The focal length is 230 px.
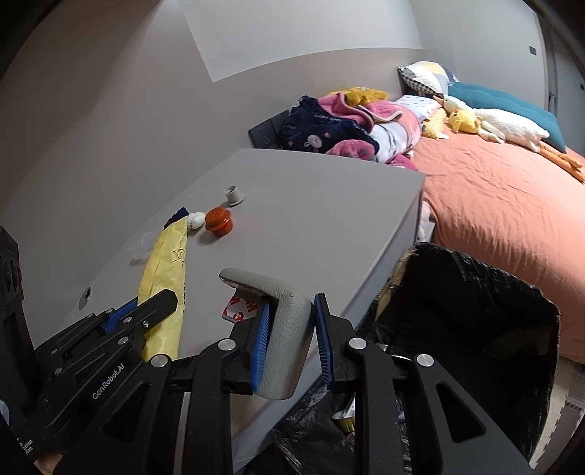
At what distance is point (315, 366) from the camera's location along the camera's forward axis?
0.218 meters

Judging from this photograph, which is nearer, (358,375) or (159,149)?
(358,375)

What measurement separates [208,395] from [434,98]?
5.873ft

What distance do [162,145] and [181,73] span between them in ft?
0.633

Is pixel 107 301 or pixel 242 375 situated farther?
pixel 107 301

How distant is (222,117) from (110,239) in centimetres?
42.5

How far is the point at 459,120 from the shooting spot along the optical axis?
33.61 inches

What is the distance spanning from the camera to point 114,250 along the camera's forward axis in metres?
0.423

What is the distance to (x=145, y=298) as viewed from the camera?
0.138m

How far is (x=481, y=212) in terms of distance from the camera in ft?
1.789

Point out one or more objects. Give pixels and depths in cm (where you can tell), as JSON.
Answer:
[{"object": "yellow wrapper", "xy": [164, 270], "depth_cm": 15.3}, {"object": "gray corner guard", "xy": [281, 329], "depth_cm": 9.7}, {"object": "black-lined trash bin", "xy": [467, 303], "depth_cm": 29.1}, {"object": "bed", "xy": [493, 204]}]

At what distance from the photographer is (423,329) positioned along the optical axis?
384 millimetres

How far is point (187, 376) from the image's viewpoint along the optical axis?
62mm

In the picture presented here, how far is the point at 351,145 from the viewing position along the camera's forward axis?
47.0 cm

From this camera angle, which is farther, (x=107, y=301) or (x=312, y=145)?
(x=312, y=145)

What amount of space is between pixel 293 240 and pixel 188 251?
0.575 ft

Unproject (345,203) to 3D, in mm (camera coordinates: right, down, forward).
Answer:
(72, -58, 302)

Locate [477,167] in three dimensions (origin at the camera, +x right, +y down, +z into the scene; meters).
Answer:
(0.788, -0.334, 0.676)
